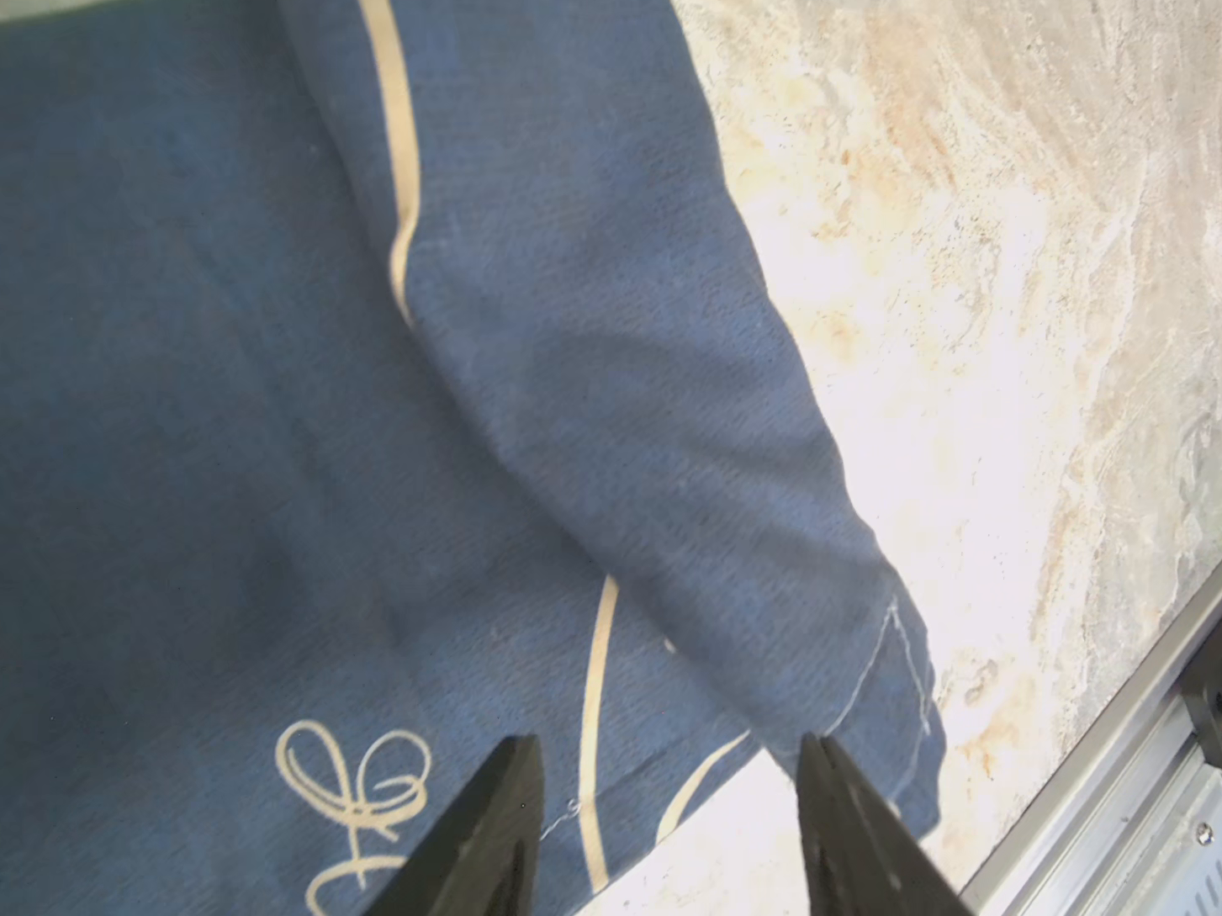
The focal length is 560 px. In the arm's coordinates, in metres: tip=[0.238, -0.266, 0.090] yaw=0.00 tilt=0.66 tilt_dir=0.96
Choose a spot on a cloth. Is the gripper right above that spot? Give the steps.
Cloth: at (294, 539)
Going straight down, the gripper lands at: (577, 625)
Error right in the image ≈ -0.069 m
Error up in the image ≈ 0.027 m
Image right, in the arm's axes = (cos(yaw), sin(yaw)) = (cos(0.00), sin(0.00)) = (1.000, 0.000)
Image up, in the arm's axes = (-sin(yaw), cos(yaw)) = (0.000, 1.000)
Move = error right · image right + error up · image up = -0.069 · (1.000, 0.000) + 0.027 · (0.000, 1.000) = (-0.069, 0.027) m
Goal = tip + move = (0.238, -0.266) + (-0.069, 0.027) = (0.169, -0.239) m
Length of the move = √((-0.069)² + 0.027²) = 0.074 m
Lined up (within 0.02 m)? 0.074 ≥ 0.02, so no
